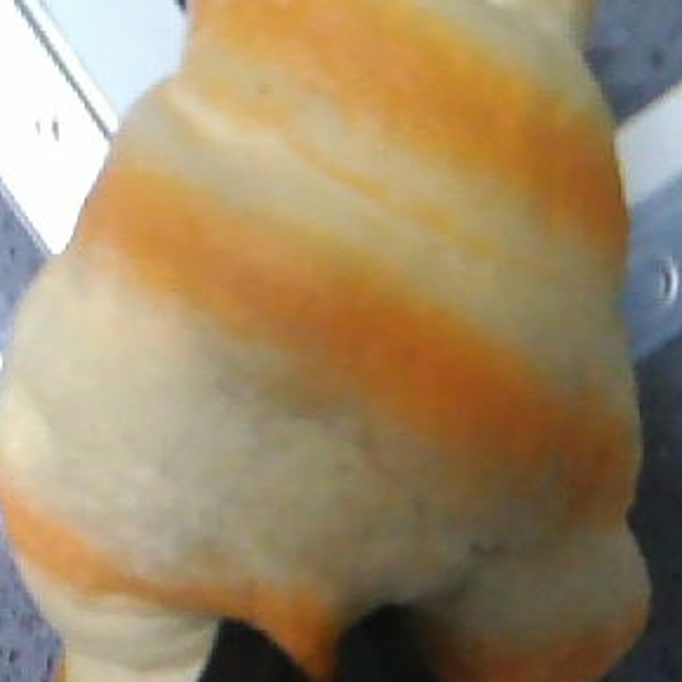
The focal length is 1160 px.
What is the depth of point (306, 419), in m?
0.102
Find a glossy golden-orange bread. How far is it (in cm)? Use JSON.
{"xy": [318, 382], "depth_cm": 10.2}
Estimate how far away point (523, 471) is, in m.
0.107
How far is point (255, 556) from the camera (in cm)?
10.2
